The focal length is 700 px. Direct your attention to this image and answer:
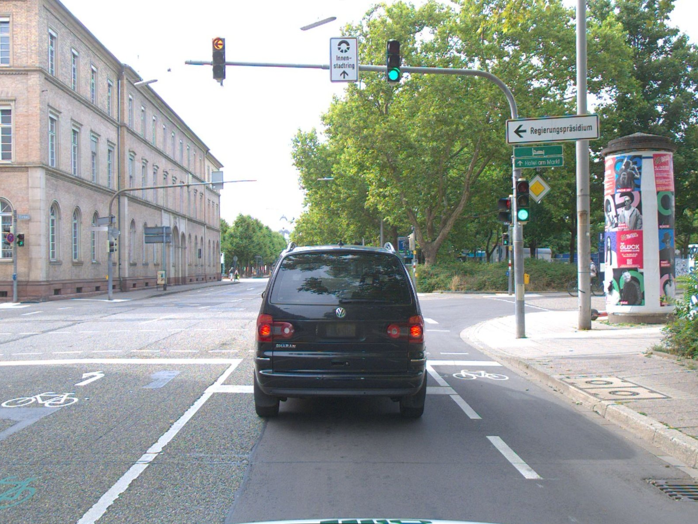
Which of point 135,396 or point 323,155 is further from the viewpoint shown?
point 323,155

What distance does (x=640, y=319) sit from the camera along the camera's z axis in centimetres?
1616

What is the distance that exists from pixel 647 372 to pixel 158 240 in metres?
42.7

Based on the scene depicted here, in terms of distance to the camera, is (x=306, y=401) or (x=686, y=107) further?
(x=686, y=107)

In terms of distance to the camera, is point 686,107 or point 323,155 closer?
point 686,107

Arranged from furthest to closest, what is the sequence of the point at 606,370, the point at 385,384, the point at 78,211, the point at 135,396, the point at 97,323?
the point at 78,211, the point at 97,323, the point at 606,370, the point at 135,396, the point at 385,384

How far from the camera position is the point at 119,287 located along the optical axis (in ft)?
143

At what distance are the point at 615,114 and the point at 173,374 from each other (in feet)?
103

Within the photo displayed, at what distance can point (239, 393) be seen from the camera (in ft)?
28.1

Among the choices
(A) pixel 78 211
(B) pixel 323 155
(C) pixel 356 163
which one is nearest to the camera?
(A) pixel 78 211

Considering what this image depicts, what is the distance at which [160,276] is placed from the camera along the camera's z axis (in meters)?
47.9

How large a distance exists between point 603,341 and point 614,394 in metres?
5.41

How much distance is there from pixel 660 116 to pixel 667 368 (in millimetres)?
30847

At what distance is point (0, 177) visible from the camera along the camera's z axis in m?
31.8

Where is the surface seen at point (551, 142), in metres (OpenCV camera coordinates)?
(4.18, -2.36, 14.61)

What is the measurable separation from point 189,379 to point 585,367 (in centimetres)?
552

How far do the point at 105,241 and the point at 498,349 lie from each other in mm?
32989

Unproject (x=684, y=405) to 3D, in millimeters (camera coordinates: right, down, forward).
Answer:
(3453, 1402, 7303)

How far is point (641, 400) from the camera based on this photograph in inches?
303

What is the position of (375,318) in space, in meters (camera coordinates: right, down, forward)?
(0.24, 0.49, 6.46)

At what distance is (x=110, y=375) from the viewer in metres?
9.89

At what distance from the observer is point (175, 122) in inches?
2335

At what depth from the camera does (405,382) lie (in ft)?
21.0
